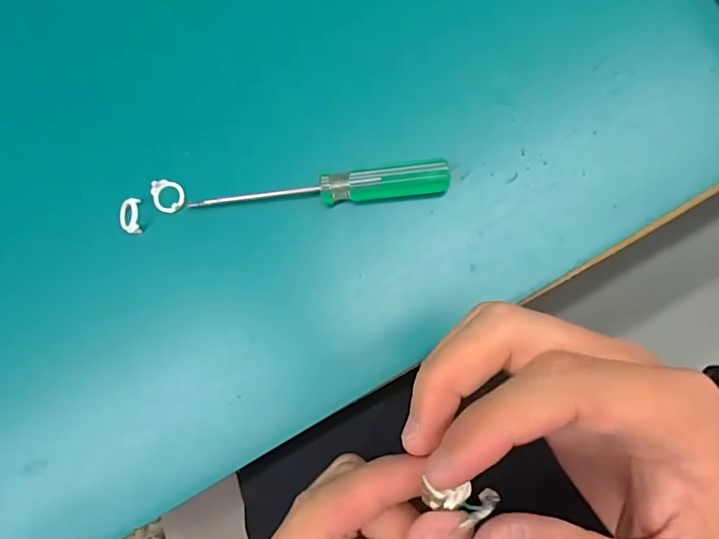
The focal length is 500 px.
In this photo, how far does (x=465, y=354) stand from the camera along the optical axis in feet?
0.510

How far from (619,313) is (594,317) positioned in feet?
0.156

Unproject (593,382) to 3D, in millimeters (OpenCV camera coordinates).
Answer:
(62, 30, 132)

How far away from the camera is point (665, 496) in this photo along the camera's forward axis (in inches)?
5.67

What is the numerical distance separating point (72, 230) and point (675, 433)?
34.0 centimetres

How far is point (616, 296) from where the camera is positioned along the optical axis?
3.302ft

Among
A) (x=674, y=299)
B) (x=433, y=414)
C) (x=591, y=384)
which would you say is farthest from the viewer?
(x=674, y=299)

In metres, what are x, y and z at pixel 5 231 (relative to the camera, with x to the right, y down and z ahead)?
(-0.209, -0.022, 0.293)

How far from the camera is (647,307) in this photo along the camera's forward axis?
98.7 cm

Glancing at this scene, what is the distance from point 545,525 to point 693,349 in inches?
40.03

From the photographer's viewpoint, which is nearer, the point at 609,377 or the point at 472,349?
the point at 609,377

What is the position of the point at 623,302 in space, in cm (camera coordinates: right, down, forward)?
(53.2, 6.7, 100.3)

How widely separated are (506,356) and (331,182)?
0.350 ft

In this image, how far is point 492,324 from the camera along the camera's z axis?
0.157 meters

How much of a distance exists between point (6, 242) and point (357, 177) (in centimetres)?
22.0

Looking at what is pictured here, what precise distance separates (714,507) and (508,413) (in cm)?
6.5

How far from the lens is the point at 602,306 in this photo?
3.336 ft

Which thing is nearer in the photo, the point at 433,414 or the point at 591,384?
the point at 591,384

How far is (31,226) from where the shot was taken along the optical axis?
30.6cm

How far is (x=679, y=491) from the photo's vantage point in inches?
5.58

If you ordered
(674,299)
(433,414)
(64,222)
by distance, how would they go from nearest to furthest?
(433,414) < (64,222) < (674,299)

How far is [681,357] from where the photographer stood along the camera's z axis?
38.16 inches

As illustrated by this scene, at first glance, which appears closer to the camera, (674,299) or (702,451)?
(702,451)
